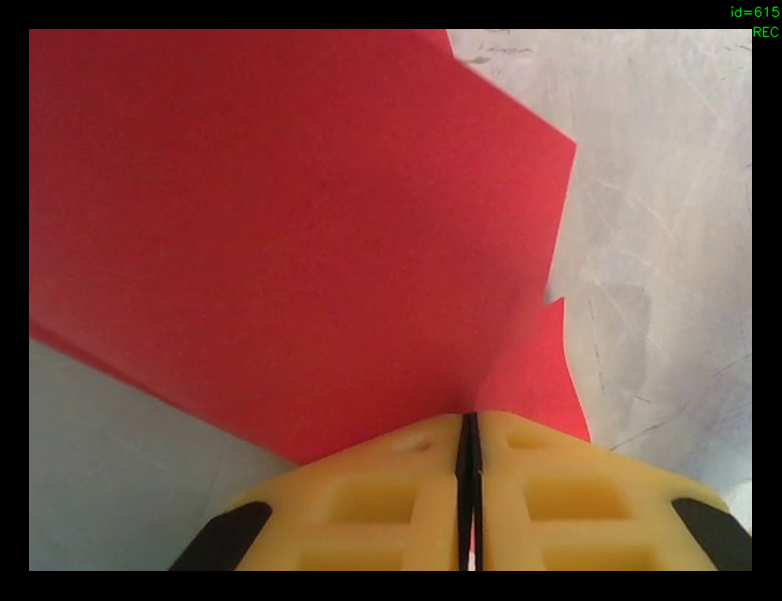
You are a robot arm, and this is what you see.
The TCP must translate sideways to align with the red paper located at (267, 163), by 2.2 centimeters to the left.
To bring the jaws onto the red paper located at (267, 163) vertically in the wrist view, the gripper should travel 5.1 centimeters up.
